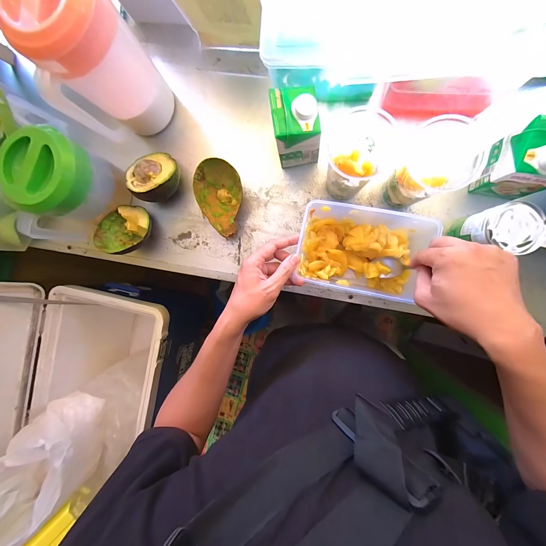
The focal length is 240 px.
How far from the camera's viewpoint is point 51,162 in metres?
0.383

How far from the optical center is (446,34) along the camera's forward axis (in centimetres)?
40.9

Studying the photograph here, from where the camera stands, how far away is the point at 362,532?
162 mm

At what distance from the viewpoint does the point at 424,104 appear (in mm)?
423

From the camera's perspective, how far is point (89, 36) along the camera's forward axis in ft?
1.037

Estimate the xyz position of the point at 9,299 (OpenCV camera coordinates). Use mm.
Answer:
(-630, 62, 584)

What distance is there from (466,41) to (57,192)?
709mm

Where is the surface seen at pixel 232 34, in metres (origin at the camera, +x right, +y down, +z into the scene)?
(-0.073, -0.433, 0.443)

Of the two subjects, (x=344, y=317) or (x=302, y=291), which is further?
(x=344, y=317)

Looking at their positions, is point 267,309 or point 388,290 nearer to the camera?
point 267,309

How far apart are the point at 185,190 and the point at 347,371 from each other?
45.2 centimetres

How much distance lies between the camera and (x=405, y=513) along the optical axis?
175 millimetres

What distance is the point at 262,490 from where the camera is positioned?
187 mm

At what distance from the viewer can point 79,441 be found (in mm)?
521

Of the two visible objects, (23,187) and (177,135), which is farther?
(177,135)

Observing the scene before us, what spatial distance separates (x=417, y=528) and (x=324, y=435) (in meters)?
0.089

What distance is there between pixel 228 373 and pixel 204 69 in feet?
1.933

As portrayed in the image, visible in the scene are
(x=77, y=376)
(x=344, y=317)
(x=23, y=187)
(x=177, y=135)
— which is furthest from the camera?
(x=344, y=317)

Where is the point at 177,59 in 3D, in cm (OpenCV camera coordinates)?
(-19.5, -43.7, 49.9)

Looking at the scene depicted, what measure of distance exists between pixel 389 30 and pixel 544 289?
0.520 meters

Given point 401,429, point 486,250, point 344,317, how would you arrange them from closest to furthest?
point 486,250, point 401,429, point 344,317

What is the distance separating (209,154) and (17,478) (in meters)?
0.718

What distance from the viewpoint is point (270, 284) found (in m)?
0.342
